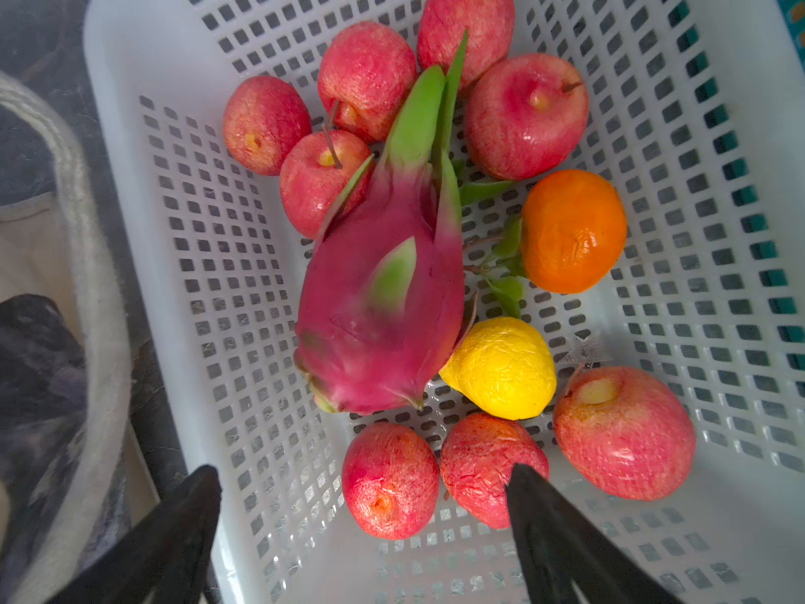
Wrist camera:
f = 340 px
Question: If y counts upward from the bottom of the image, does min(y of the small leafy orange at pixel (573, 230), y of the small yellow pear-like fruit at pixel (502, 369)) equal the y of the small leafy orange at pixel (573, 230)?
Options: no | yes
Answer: no

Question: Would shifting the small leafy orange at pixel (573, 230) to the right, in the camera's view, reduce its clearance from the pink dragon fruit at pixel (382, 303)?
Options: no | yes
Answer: no

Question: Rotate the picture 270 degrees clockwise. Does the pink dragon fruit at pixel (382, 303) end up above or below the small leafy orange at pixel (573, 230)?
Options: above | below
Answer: below

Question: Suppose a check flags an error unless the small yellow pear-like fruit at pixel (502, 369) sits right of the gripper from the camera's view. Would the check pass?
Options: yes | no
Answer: yes

